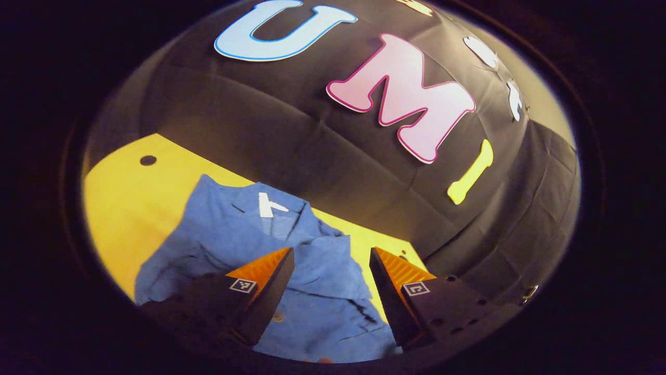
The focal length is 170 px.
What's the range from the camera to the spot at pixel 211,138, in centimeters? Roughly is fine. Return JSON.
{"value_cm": 30}
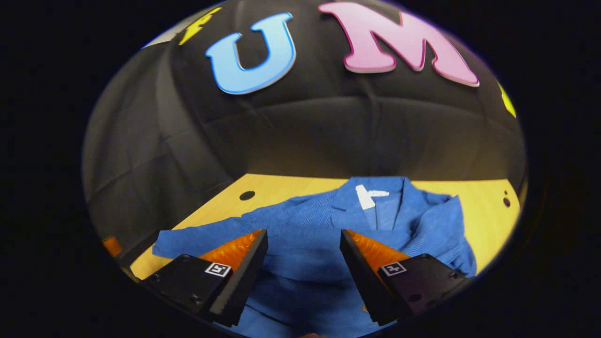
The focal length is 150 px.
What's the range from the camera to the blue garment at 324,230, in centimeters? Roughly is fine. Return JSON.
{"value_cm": 26}
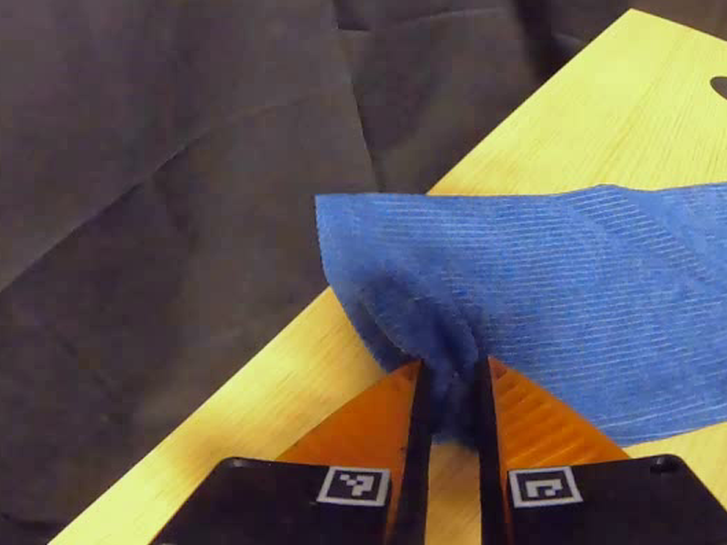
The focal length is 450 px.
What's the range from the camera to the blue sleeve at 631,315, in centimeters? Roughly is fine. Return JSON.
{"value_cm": 17}
